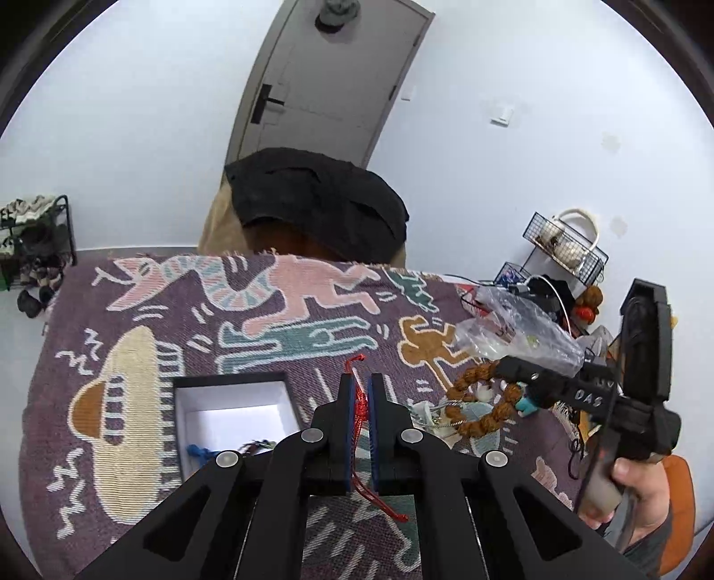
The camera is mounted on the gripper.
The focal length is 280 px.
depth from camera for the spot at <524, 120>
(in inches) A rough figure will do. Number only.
30
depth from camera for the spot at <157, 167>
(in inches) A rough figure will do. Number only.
41
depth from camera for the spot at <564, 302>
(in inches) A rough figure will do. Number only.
26
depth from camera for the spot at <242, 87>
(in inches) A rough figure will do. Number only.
39
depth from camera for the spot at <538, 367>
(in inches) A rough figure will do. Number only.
8
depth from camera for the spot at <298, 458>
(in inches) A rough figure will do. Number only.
3
